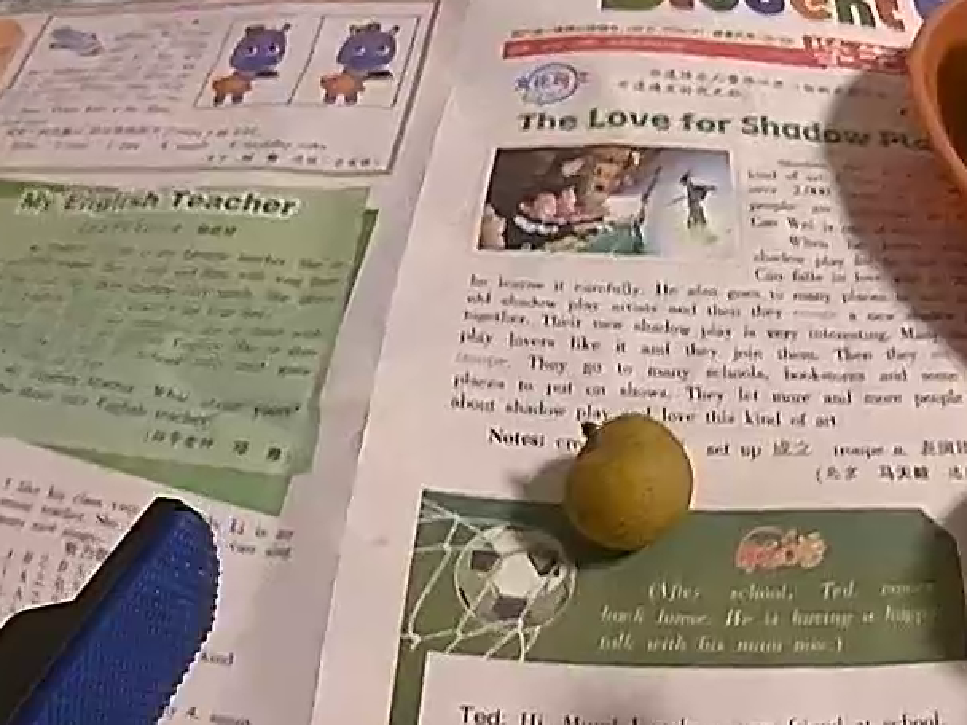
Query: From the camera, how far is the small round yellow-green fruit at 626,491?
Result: 163 mm.
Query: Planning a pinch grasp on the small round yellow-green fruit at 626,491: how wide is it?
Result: 21 mm.
